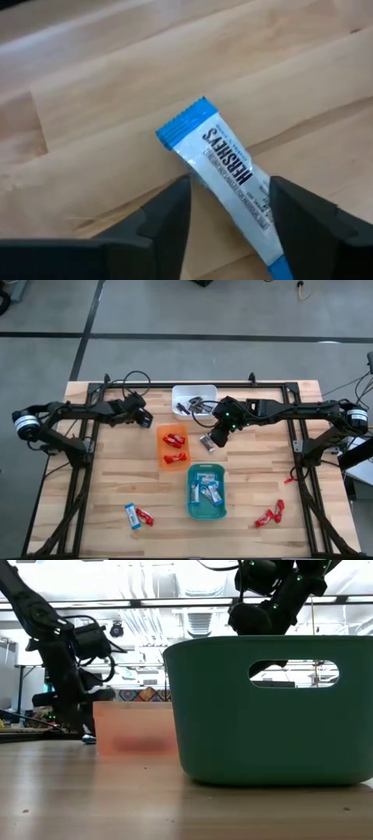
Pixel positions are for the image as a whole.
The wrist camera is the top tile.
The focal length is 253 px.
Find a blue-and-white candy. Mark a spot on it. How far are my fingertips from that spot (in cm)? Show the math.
Where the fingertips would meet: at (231, 186), depth ≈ 11.0 cm
Blue-and-white candy: at (226, 168), depth ≈ 12.1 cm
Ahead = object depth − fingertip depth = 12.1 − 11.0 = 1.1 cm
Right of the fingertips ≈ -0.1 cm
Down from the fingertips ≈ -0.7 cm
Straight-line distance = √(ahead² + right² + down²) = √(1.1² + (-0.1)² + (-0.7)²) = 1.3 cm
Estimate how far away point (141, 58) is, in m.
0.144
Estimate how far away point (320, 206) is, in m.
0.075
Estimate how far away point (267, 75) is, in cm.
14.2
